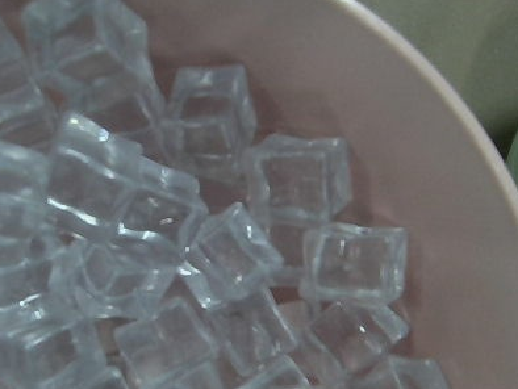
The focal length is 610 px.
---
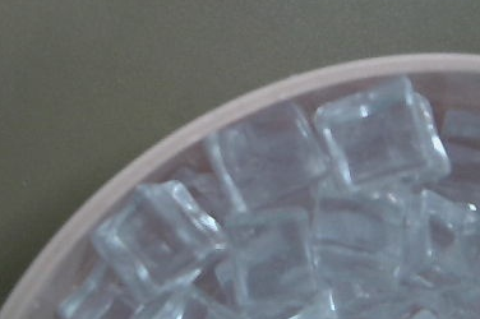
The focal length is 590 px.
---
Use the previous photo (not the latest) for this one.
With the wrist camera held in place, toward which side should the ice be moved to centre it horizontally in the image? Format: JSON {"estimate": "left"}
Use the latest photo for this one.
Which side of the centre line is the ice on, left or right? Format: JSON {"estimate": "right"}
